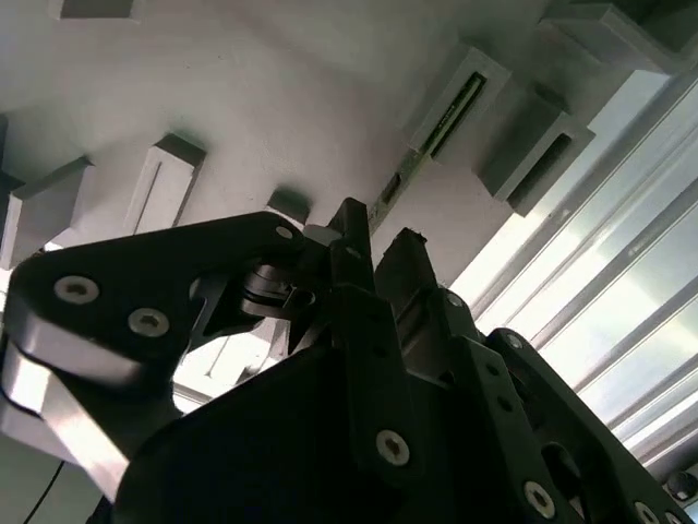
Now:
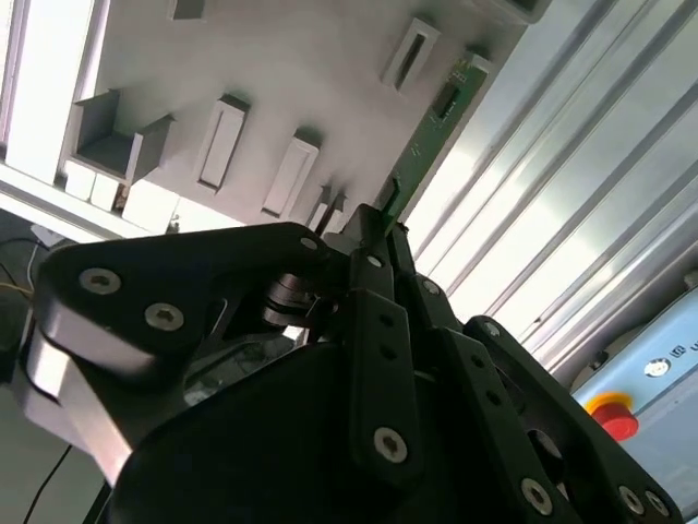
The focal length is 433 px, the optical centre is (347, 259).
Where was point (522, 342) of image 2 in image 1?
hidden
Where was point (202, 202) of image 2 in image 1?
hidden
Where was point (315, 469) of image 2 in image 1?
on the gripper
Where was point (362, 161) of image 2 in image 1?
hidden
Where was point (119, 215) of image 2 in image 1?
hidden
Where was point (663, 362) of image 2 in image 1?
out of view
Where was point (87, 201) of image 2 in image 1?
out of view
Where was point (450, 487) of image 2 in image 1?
on the gripper
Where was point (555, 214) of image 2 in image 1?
[637, 304]
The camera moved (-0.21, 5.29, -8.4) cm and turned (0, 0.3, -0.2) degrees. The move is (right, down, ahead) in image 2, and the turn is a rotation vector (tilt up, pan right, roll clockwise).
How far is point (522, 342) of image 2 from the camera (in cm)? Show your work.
Match in image 1: hidden, so can't triangulate
Depth by eye ≈ 35.3 cm
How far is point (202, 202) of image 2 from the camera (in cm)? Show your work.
Match in image 1: hidden, so can't triangulate
Depth by eye ≈ 29.0 cm
